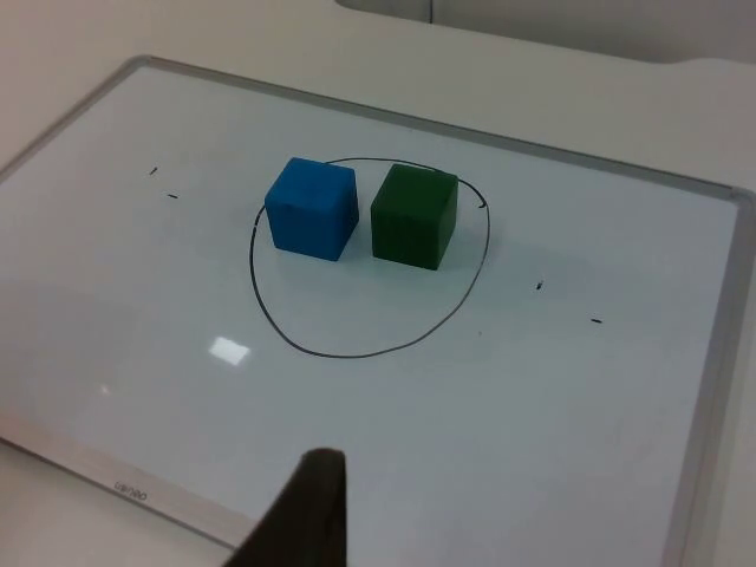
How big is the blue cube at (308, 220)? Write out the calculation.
Physical span ≈ 6.7 cm
Endpoints: (301, 253), (322, 163)
Span in the image = sqrt((322 - 301)^2 + (253 - 163)^2) = 92 px
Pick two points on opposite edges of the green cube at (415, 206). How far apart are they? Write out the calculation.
Physical span ≈ 6.6 cm
Endpoints: (403, 262), (423, 170)
Span in the image = sqrt((423 - 403)^2 + (262 - 170)^2) = 94 px
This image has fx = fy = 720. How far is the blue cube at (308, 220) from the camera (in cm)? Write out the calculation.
Depth = focal length * physical span / span in the image = 720 * 6.7 / 92 = 52.4 cm
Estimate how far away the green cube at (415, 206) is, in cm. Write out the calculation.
Depth = focal length * physical span / span in the image = 720 * 6.6 / 94 = 50.6 cm
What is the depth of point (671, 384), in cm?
44.2
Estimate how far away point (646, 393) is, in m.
0.438
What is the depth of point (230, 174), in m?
0.594
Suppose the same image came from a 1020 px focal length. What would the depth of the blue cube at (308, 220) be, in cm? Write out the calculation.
Depth = focal length * physical span / span in the image = 1020 * 6.7 / 92 = 74.3 cm
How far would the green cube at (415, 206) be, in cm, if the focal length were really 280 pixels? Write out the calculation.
Depth = focal length * physical span / span in the image = 280 * 6.6 / 94 = 19.7 cm
